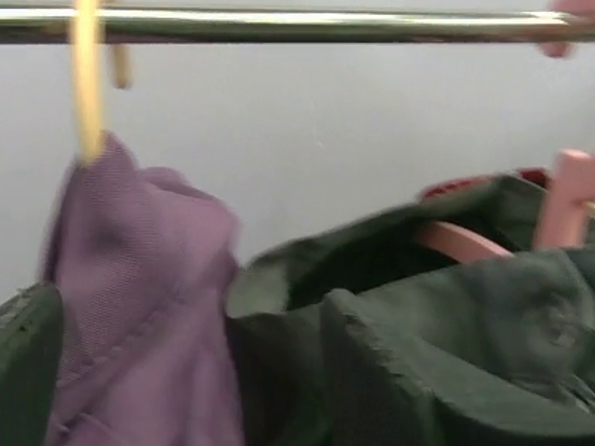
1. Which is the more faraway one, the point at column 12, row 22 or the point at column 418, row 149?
the point at column 418, row 149
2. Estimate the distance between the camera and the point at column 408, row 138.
around 57.2 cm
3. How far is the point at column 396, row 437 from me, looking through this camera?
around 8.7 cm
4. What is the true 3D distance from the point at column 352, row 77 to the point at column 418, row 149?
around 9.2 cm
